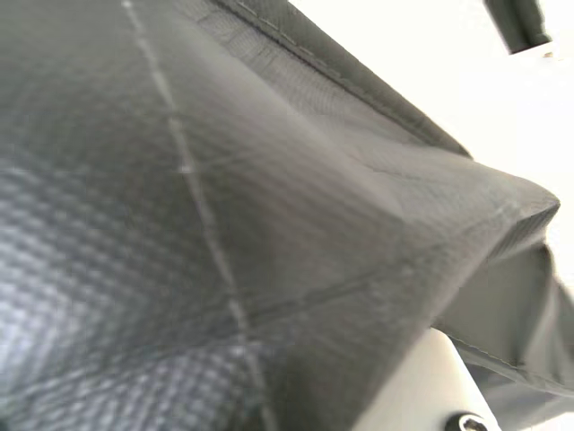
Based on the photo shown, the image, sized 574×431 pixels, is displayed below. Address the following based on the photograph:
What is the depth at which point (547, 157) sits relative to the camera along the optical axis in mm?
325

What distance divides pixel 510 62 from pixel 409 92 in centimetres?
11.8

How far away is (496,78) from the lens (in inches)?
15.03

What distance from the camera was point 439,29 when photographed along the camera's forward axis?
0.36 meters

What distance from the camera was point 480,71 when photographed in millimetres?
398

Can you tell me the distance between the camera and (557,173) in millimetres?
316

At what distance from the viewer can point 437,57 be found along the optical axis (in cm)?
39.8

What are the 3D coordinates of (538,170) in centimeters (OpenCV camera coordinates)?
(23.6, -4.2, 32.8)

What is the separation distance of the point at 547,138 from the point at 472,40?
128 mm

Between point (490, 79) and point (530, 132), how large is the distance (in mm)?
83

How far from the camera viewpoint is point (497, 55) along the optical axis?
14.94 inches

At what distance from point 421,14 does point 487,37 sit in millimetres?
75

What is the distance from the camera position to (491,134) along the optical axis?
1.212 ft

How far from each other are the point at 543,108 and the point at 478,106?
0.06 m

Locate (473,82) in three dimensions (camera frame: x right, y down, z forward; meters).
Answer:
(0.213, -0.152, 0.399)

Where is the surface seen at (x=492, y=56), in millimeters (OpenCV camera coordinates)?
(225, -174, 382)

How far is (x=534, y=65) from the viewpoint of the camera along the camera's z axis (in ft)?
1.17
